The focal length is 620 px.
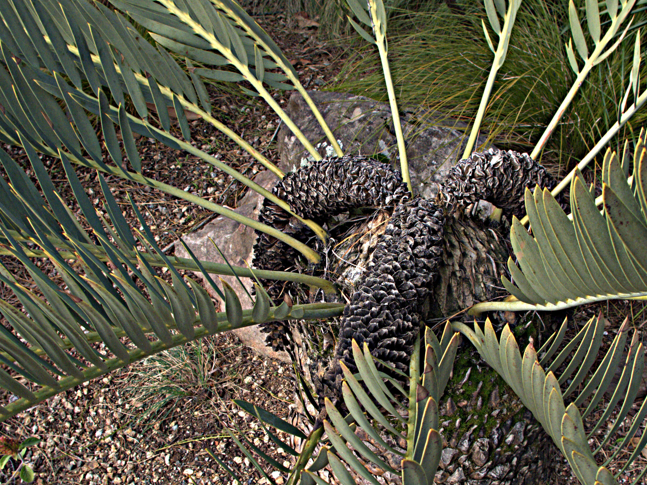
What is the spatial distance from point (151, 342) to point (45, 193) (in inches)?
7.5

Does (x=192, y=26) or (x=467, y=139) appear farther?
(x=467, y=139)

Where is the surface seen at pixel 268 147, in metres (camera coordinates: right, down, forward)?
(-0.16, -0.28, 1.92)

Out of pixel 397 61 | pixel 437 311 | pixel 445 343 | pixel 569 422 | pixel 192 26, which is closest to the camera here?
pixel 569 422

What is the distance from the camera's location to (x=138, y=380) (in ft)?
5.11

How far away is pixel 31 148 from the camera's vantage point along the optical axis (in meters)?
0.77

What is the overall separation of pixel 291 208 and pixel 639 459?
3.02ft

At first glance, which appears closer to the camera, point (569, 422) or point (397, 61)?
point (569, 422)

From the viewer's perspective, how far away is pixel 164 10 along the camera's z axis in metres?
1.20

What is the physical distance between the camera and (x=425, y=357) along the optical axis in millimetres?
675

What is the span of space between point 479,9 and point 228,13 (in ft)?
2.96

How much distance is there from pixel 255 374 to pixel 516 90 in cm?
97

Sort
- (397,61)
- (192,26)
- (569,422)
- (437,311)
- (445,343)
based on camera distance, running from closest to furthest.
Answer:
(569,422)
(445,343)
(437,311)
(192,26)
(397,61)

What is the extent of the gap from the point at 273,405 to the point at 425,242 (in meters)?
0.73

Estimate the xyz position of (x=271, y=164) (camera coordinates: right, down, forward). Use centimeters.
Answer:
(-11, -17, 140)

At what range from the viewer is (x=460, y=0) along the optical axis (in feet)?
6.47

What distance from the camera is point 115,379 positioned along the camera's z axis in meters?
1.61

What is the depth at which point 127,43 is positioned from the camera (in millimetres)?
1111

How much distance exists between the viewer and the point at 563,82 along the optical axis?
5.07 ft

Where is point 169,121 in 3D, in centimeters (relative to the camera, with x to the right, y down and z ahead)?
(-41, -32, 174)

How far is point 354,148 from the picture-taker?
1.62 metres

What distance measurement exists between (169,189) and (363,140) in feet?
2.24

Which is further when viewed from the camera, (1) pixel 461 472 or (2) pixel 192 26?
(2) pixel 192 26
